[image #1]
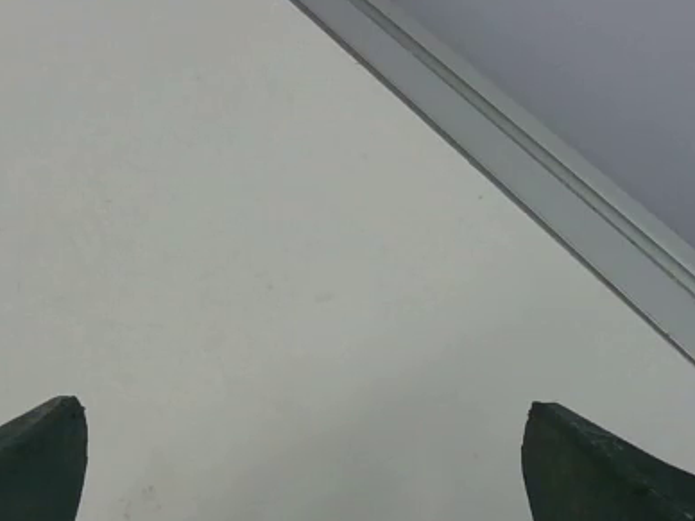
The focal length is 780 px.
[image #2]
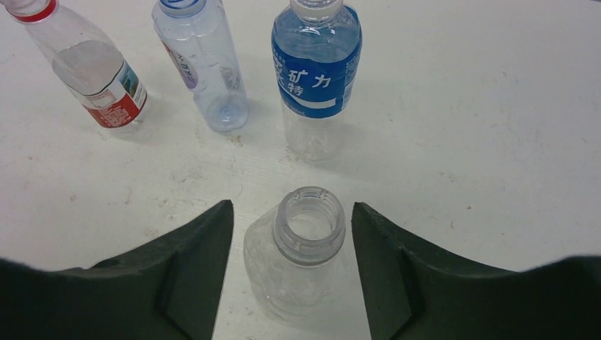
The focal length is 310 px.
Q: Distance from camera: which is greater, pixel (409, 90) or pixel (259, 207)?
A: Pixel (409, 90).
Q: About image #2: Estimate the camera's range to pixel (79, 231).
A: 322 millimeters.
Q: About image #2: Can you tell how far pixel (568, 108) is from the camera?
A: 384 millimeters.
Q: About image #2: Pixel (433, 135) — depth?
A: 368 millimeters.
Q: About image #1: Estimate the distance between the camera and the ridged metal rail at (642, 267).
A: 305 millimeters.
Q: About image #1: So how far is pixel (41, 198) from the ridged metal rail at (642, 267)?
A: 244 millimeters.
